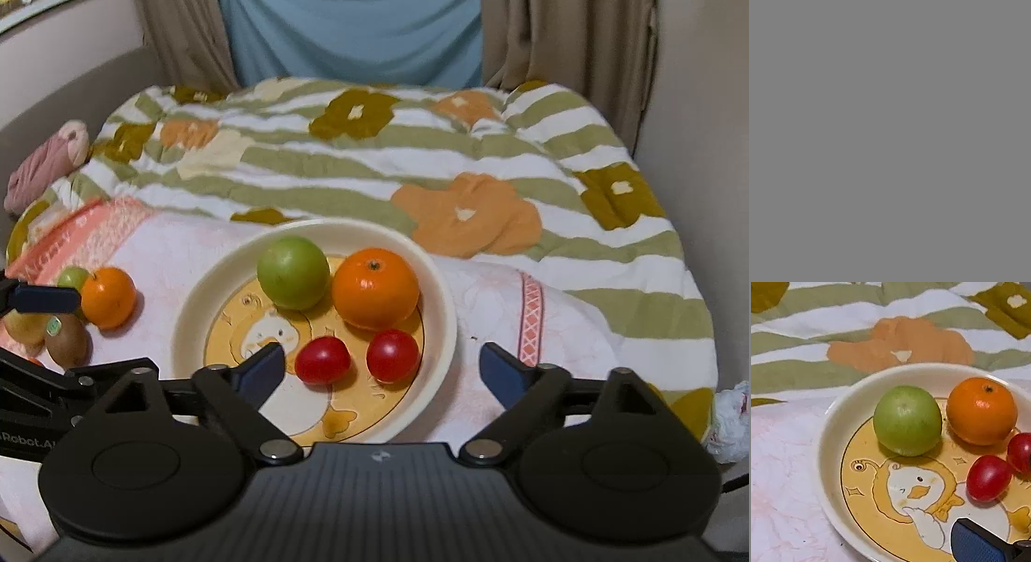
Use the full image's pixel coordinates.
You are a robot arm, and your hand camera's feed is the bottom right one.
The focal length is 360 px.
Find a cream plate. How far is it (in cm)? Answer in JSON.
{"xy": [830, 464], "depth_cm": 25.8}
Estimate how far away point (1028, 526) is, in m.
0.23
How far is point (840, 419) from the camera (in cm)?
28.1
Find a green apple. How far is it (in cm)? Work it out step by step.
Location: (906, 422)
Opposite edges: (908, 385), (908, 457)
Span in the image = 457 - 385 = 72 px
Real span ~ 5.3 cm
Depth = focal length * real span / span in the image = 360 * 5.3 / 72 = 26.5 cm
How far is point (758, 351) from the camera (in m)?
0.70
